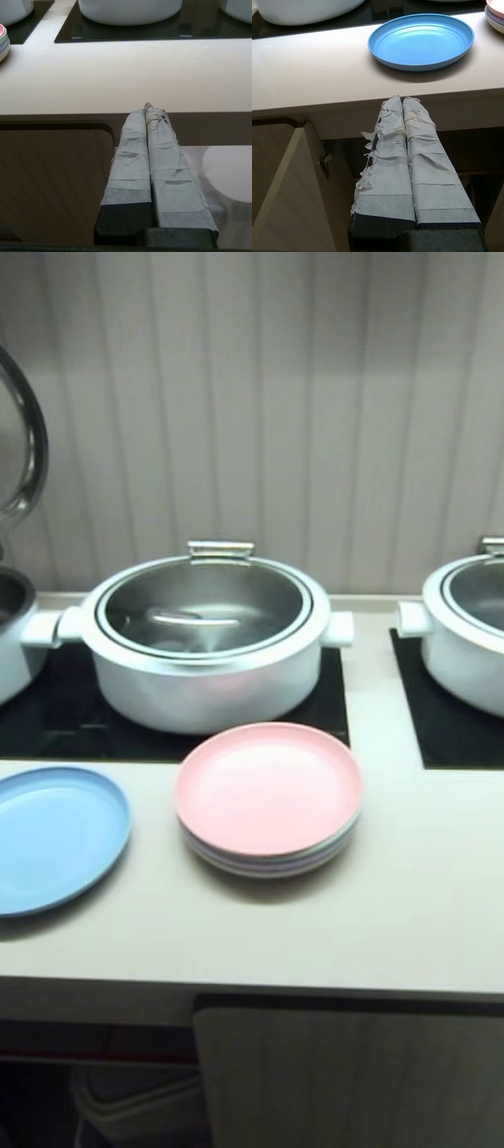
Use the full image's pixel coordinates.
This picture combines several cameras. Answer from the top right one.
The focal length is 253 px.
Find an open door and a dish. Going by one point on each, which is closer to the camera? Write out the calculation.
Open door: pixel (287, 189), depth: about 37.9 cm
Dish: pixel (421, 41), depth: about 50.5 cm
Compare the depths: 37.9 < 50.5
Closer to the camera: open door
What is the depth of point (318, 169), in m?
0.486
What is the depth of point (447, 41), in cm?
48.7
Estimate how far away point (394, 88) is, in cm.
42.0
